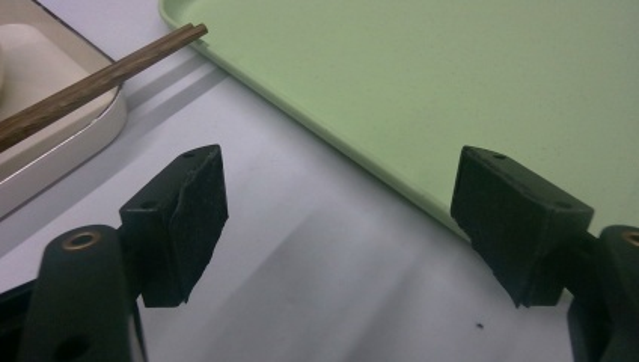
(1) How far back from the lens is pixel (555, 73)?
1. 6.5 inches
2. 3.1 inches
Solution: 1
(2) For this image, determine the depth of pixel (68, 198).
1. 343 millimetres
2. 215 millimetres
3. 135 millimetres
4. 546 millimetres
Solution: 3
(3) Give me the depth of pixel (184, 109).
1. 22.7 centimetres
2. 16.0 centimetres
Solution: 2
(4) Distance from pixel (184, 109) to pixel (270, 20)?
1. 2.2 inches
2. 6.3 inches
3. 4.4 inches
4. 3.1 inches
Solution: 4
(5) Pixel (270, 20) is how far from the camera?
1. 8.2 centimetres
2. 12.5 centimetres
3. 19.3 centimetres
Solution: 3
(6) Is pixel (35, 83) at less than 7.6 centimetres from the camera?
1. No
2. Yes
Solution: 1
